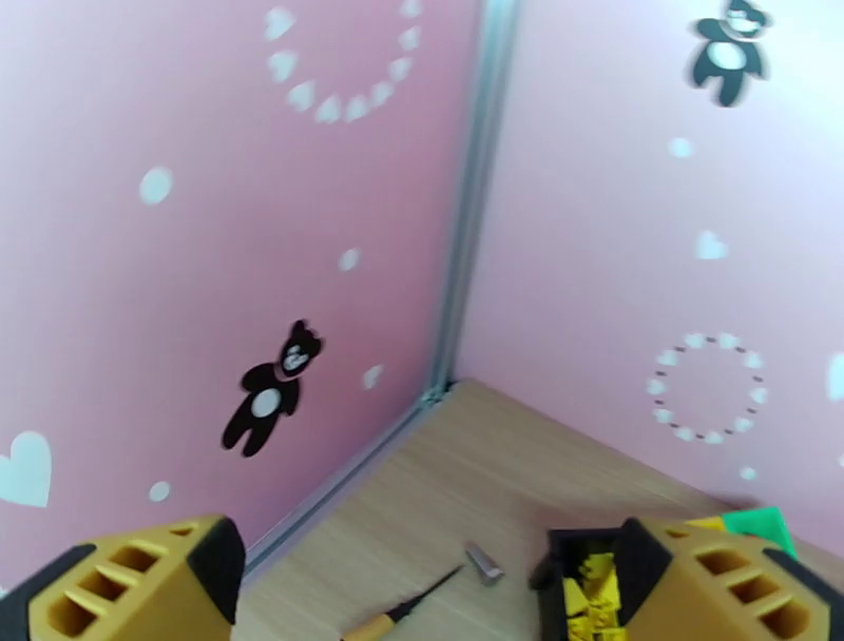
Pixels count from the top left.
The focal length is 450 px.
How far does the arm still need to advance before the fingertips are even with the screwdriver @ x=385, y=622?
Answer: 12.6 cm.
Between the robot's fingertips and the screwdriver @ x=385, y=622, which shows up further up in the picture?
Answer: The robot's fingertips.
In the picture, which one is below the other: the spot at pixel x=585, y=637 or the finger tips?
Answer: The spot at pixel x=585, y=637.
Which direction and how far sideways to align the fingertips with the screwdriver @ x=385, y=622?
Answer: Left by 3.9 cm.
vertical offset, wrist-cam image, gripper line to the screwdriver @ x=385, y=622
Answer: Down by 32.9 cm.
